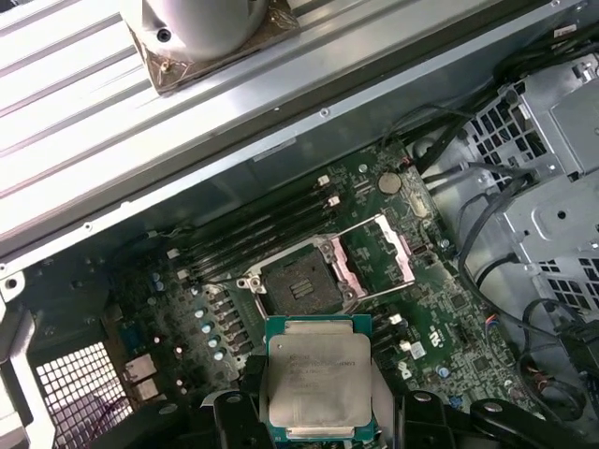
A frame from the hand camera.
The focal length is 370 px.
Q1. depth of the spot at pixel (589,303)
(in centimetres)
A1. Close to 29.8 cm.

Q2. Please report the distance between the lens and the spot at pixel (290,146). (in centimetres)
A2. Roughly 24.7 cm from the viewpoint.

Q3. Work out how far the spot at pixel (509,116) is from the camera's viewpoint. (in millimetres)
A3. 287 mm, roughly.

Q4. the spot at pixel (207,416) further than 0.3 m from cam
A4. No

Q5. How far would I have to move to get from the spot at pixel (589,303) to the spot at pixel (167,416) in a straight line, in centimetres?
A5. Around 33.6 cm, point to point.

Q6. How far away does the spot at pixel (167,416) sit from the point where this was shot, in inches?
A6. The spot at pixel (167,416) sits about 4.0 in away.

